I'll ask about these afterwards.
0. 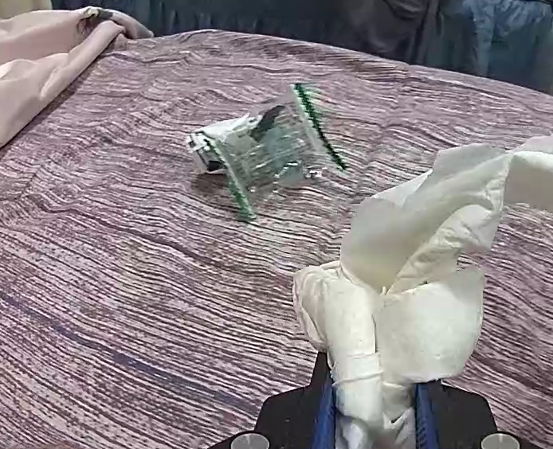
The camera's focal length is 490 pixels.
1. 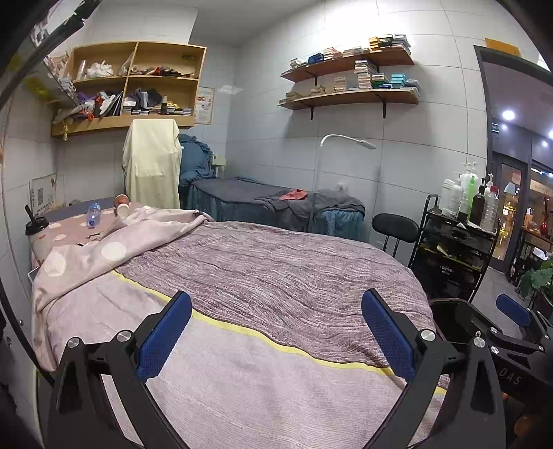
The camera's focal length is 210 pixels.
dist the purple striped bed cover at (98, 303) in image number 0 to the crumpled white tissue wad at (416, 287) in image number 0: 196 mm
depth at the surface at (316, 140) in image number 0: 320 mm
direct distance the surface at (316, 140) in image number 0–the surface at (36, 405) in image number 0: 231 mm
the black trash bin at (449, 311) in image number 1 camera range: 404 mm
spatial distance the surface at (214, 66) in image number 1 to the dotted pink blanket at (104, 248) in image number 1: 3298 mm
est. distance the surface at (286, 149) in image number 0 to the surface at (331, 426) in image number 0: 226 mm
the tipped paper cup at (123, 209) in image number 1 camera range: 779 mm
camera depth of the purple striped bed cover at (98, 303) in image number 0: 257 mm
